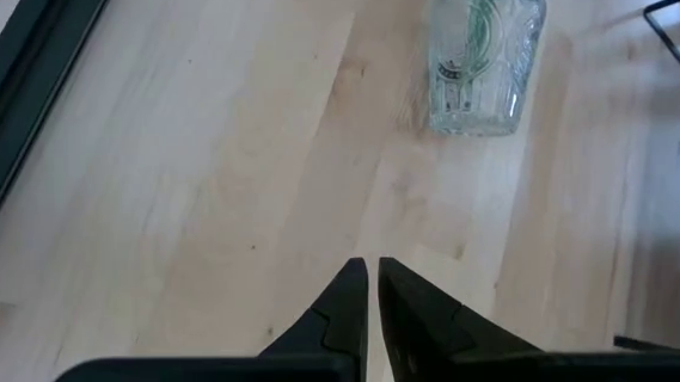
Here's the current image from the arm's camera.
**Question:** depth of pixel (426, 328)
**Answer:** About 6.6 cm

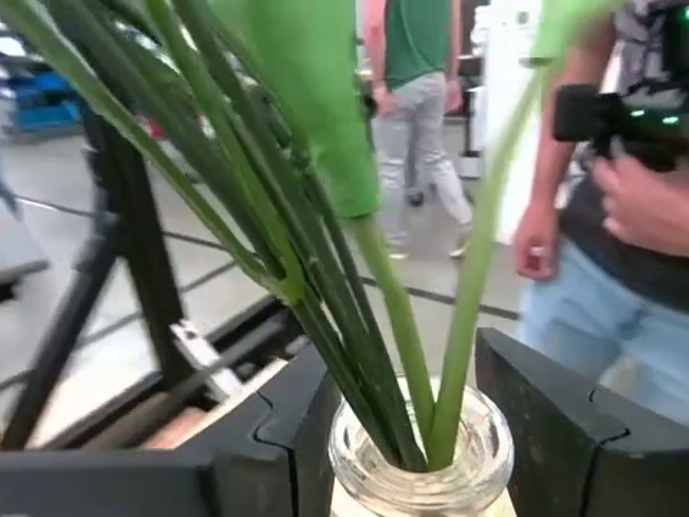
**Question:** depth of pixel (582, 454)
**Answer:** About 6.0 cm

